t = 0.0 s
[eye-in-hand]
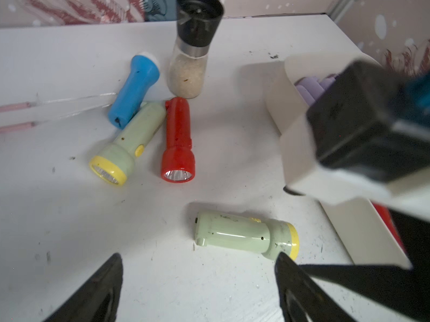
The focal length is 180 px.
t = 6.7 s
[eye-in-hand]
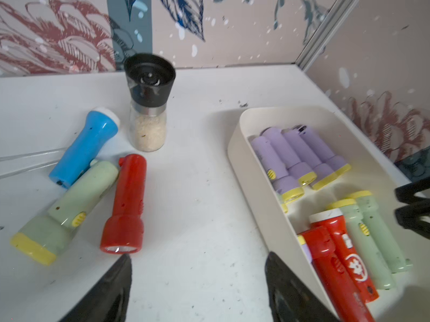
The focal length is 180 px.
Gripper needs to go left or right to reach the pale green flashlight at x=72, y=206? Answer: left
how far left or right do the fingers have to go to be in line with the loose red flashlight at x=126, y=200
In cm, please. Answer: 9 centimeters left
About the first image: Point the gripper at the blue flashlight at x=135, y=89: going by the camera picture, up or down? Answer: up
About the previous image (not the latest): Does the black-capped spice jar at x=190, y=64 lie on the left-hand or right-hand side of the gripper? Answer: left
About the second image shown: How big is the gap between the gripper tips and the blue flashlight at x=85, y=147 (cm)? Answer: 22 centimeters
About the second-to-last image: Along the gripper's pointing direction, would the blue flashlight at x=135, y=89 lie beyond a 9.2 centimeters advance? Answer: yes
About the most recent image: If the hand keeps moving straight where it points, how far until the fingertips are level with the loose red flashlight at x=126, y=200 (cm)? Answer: 12 centimeters
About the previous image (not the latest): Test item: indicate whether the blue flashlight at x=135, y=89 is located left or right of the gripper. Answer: left
